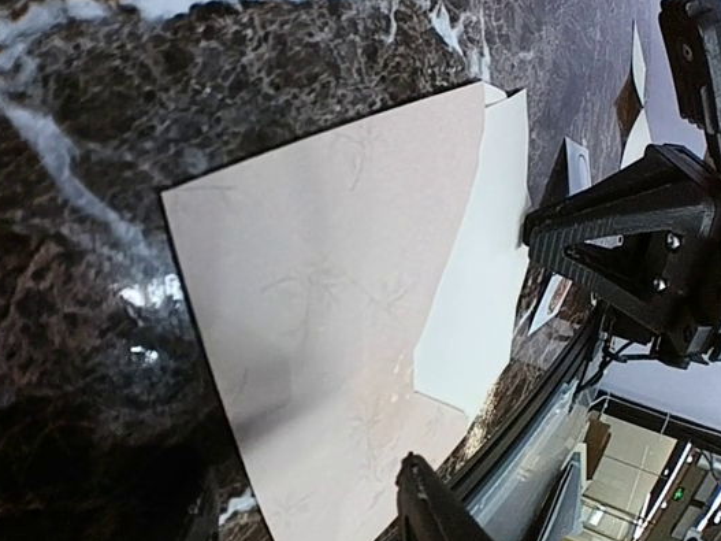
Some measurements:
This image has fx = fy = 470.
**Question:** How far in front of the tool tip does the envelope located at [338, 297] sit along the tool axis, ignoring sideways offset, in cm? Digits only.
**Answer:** 3.3

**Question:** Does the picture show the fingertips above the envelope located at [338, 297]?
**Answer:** No.

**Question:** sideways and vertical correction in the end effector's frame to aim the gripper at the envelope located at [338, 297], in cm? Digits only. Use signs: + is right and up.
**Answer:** (0.7, 2.7)

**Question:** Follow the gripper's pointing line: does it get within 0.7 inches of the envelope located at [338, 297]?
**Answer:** No.

